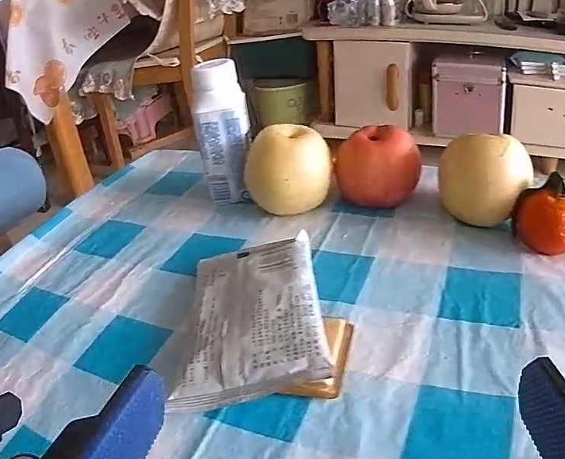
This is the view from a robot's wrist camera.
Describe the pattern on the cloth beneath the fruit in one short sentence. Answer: The cloth has a blue and white checked pattern.
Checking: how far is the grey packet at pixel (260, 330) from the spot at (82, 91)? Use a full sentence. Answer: The vector from the grey packet at pixel (260, 330) to the spot at (82, 91) has a length of 149.0 cm.
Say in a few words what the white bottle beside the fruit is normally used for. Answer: Holding a drink or other liquid
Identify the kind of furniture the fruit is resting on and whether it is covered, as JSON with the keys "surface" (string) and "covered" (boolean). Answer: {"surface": "table", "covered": true}
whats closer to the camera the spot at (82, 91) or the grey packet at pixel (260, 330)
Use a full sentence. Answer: The nearer to the camera, of the spot at (82, 91) and the grey packet at pixel (260, 330), is the grey packet at pixel (260, 330).
